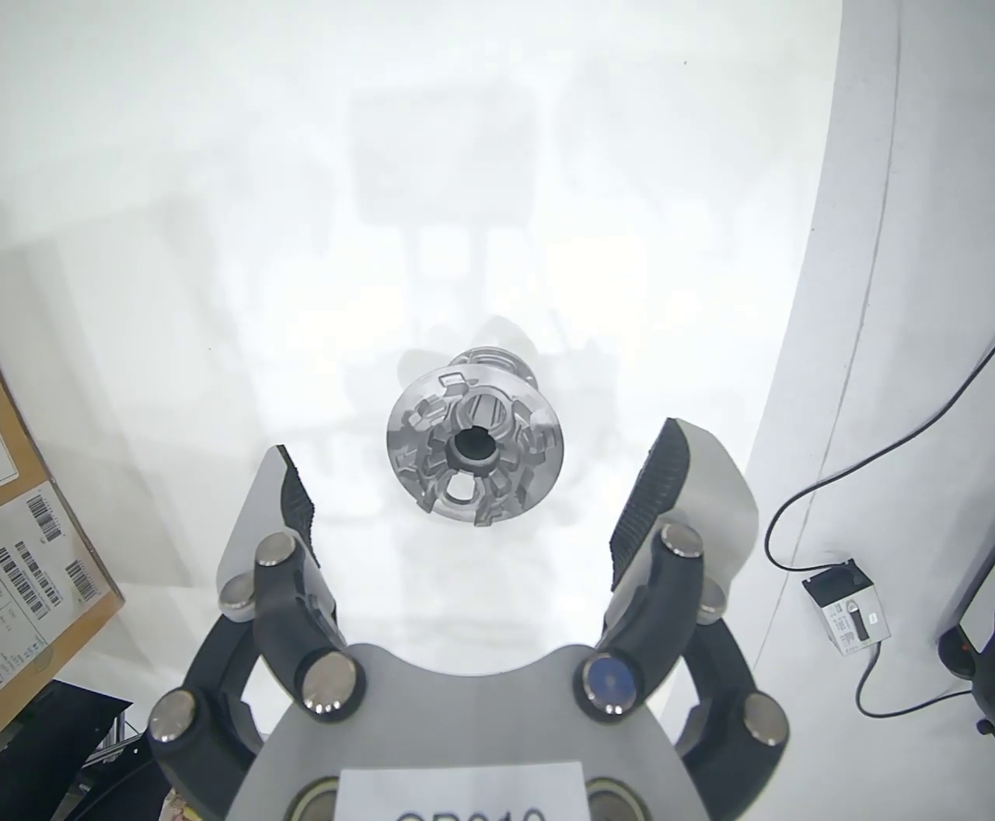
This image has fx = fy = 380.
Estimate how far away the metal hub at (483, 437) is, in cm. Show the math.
Real size ~ 5.2 cm
Opposite edges: (404, 485), (546, 400)
Size in the image = sqrt((546 - 404)**2 + (485 - 400)**2) = 165 px
Depth = focal length * real size / size in the image = 380 * 5.2 / 165 = 12.0 cm
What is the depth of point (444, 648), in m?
0.249
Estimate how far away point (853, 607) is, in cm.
77.9
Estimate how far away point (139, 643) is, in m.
0.303
